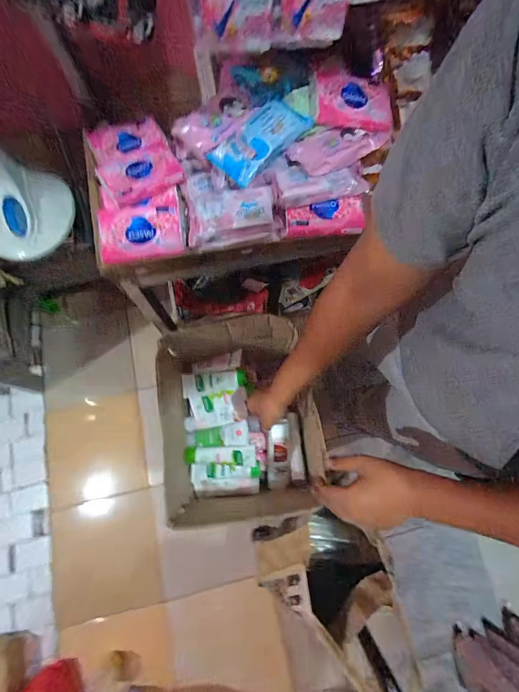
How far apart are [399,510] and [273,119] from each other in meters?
0.701

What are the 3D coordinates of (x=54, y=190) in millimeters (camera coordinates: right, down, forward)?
(-584, -444, 907)

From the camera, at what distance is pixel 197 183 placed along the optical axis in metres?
0.697

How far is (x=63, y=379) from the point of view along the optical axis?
1492mm

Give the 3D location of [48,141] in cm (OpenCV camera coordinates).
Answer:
(-55.1, -53.3, 83.0)

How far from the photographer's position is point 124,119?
788 mm

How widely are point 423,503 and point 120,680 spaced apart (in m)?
1.316

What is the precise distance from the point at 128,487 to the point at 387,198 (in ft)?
5.248

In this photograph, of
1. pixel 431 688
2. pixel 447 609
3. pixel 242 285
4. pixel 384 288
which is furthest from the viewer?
pixel 242 285

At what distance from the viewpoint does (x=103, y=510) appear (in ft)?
4.523

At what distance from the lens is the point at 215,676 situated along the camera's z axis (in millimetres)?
1102

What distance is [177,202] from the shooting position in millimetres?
665

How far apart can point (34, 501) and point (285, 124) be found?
1.566m

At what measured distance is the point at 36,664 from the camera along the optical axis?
1120 mm

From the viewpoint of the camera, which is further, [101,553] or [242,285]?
[101,553]

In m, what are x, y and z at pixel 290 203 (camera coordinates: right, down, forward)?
(0.061, -0.279, 0.622)

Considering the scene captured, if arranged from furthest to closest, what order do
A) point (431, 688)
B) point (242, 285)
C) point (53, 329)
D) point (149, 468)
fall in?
point (53, 329), point (149, 468), point (242, 285), point (431, 688)

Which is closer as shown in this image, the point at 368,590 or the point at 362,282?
the point at 362,282

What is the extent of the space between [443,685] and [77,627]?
127.0 cm

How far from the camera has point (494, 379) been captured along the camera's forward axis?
29.5 cm

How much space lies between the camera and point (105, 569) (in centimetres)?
127.0

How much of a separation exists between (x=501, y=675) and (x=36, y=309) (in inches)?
66.62

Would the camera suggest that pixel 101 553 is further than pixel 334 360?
Yes
